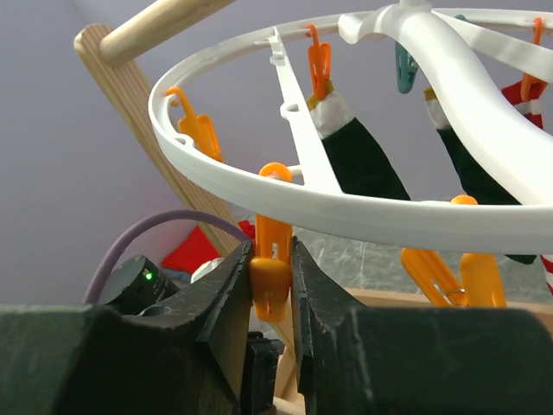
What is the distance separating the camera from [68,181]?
0.85 meters

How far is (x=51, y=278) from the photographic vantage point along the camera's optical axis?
0.80m

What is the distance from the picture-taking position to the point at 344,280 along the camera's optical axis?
0.73 metres

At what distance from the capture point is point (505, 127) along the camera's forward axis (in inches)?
5.11

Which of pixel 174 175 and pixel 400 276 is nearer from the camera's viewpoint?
pixel 174 175

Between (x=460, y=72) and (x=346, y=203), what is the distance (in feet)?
0.34

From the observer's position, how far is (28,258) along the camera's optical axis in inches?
30.18

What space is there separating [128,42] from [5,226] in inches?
25.86

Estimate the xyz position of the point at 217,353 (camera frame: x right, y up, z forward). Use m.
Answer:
(-0.016, -0.036, 0.082)

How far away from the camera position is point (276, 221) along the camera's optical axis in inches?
5.17

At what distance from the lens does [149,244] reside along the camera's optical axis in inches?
40.25

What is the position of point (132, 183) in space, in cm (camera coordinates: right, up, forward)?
(-44.1, 6.5, 99.2)

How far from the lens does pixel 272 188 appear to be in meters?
0.12

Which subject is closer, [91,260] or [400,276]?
[400,276]

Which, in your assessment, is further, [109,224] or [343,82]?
[109,224]

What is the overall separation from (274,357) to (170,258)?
868mm

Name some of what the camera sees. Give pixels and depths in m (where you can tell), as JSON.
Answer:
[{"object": "white plastic ring-shaped hanger", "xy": [371, 212]}, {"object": "hanging orange clip", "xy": [273, 225], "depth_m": 0.132}, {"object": "dark green socks", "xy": [358, 159]}]

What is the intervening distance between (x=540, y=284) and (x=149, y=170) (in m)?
0.99
